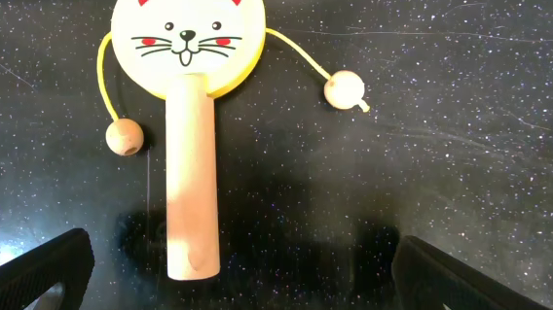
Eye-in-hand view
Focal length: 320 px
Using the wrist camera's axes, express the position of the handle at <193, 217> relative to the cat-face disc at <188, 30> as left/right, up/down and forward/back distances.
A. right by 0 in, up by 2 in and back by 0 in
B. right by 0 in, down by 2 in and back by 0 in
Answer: B
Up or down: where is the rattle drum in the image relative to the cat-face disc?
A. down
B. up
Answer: A
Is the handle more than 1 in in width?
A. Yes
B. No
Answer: B
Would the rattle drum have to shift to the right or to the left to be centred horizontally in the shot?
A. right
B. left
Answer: A
